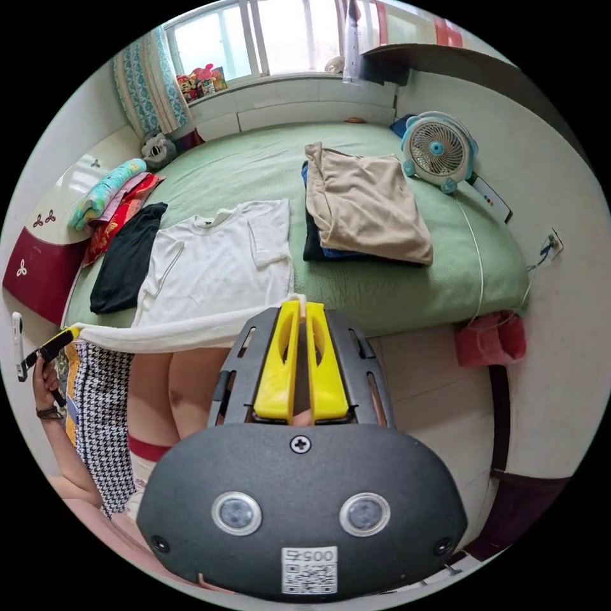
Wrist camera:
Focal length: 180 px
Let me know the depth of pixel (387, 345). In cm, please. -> 82.5 centimetres
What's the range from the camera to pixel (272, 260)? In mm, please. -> 401 millimetres
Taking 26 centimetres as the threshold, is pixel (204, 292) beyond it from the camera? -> yes
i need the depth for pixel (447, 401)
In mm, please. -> 673 millimetres
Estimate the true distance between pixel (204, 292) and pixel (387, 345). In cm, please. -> 81.2 centimetres
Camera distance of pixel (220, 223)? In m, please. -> 0.482 metres
